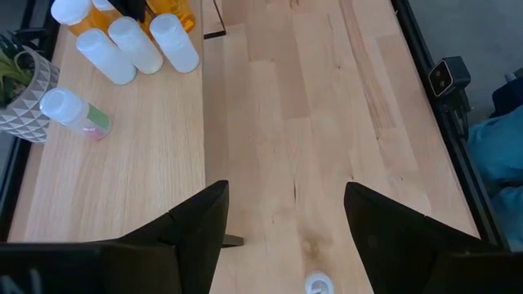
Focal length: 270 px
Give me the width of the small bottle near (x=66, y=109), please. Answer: About 0.031 meters
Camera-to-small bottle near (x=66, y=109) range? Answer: About 0.254 meters
